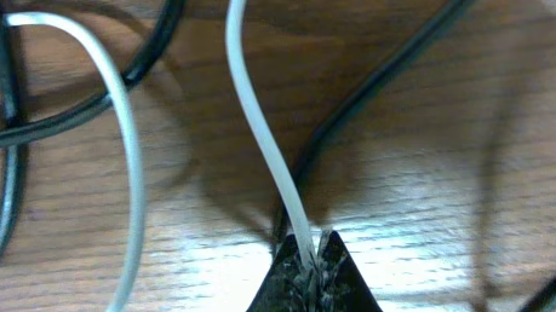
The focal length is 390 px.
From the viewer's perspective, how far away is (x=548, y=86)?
0.094 metres

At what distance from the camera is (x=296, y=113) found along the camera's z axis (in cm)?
10.4

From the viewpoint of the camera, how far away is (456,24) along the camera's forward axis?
9.4 cm

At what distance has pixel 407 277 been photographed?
11.3cm

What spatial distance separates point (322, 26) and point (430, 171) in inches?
1.89

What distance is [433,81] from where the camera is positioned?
0.098 meters

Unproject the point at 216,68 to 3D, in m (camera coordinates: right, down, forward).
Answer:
(-0.016, -0.023, 0.104)

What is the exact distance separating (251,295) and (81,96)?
7.5cm

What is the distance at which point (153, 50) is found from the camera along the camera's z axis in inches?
4.02

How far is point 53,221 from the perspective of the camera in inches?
4.84

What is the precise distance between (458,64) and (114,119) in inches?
3.68

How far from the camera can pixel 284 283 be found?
0.073 meters

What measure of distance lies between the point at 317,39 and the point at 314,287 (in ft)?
0.197

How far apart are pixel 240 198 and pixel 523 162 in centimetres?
7.8

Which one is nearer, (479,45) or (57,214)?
(479,45)

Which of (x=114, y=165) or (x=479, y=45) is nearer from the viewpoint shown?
(x=479, y=45)

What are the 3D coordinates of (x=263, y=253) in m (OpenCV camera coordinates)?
(-0.004, 0.028, 0.117)

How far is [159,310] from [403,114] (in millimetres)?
94

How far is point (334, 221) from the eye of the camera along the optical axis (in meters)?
0.111

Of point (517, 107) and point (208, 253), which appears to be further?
point (208, 253)

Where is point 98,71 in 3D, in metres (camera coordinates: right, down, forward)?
(-0.049, -0.023, 0.109)
